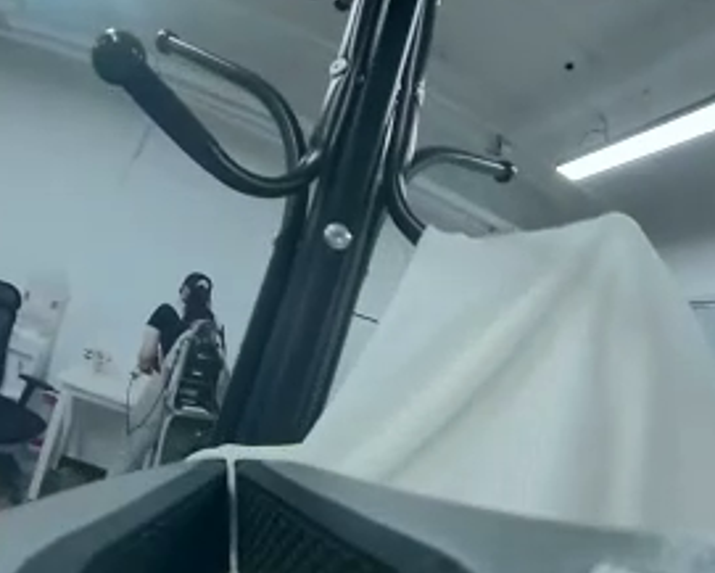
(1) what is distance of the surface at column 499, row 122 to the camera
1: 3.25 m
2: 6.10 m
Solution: 1
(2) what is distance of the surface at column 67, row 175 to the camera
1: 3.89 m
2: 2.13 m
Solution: 2
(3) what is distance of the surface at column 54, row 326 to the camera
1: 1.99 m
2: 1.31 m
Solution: 1
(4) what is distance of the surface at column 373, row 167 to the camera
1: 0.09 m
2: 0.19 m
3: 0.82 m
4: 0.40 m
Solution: 2
